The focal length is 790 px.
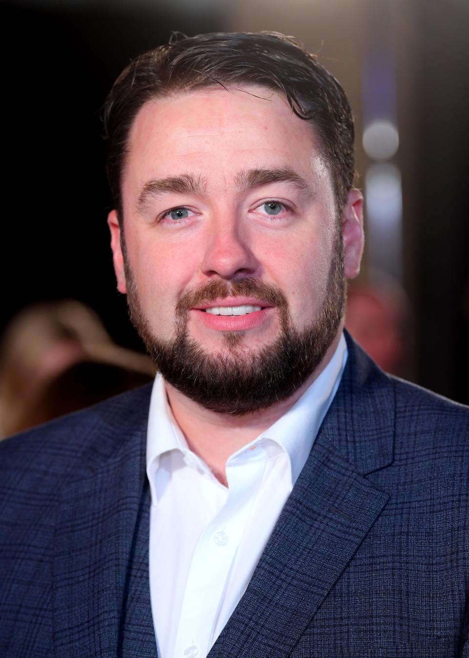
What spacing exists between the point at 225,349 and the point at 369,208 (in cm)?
408

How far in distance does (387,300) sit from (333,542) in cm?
281

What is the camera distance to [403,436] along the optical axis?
1.74 m

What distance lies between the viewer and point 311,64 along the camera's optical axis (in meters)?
1.85

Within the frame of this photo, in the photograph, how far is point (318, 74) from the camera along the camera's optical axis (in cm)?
187

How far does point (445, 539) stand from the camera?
1.56m

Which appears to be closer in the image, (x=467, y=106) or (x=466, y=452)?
(x=466, y=452)

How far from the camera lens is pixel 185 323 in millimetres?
1746

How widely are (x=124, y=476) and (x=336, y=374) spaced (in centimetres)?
56

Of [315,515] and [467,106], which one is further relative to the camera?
[467,106]

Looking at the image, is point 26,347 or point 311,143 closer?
point 311,143

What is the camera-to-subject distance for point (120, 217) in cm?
195

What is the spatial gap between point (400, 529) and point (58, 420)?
99 cm

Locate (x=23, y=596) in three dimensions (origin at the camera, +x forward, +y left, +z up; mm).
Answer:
(1792, 477, -605)

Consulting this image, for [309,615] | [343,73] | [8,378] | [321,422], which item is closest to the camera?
[309,615]

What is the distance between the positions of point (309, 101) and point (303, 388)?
0.66 meters

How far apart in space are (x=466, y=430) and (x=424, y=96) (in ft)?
14.4

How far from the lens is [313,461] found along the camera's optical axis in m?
1.71

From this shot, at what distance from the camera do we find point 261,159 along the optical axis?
1.70 m

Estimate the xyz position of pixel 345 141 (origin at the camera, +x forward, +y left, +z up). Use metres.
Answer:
(1.93, -0.27, 0.46)

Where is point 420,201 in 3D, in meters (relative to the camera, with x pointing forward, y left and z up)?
(5.61, -1.32, 0.90)

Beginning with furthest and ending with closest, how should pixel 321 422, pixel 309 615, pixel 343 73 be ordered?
pixel 343 73 → pixel 321 422 → pixel 309 615

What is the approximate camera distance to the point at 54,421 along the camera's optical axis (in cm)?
215
